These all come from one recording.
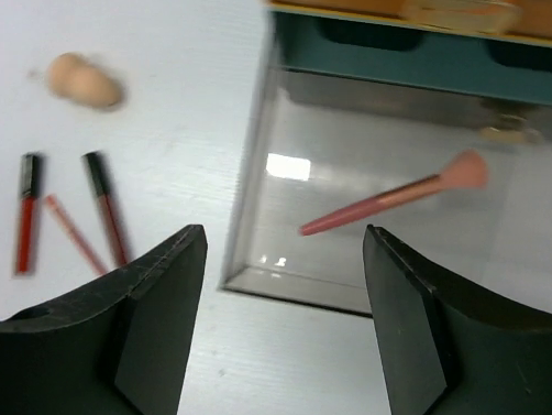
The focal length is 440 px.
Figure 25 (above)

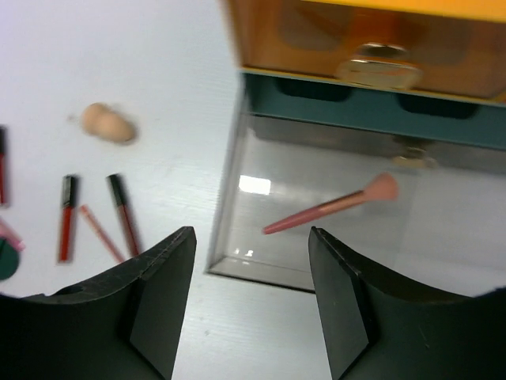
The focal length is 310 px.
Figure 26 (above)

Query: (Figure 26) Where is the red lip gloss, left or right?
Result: Left
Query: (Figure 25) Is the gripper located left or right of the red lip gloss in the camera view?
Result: Right
